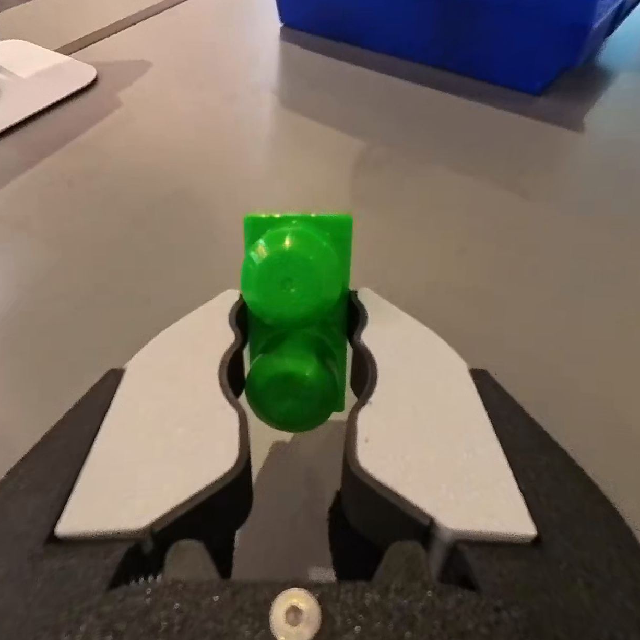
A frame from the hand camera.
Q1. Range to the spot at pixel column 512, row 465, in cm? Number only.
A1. 7.3

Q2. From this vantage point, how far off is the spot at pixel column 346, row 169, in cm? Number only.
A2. 28.5

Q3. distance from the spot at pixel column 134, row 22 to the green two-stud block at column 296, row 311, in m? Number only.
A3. 0.512

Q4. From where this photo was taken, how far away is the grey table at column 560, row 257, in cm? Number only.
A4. 23.3

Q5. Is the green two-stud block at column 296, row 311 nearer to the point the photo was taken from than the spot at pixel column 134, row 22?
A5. yes

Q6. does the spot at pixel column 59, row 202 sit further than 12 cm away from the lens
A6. yes

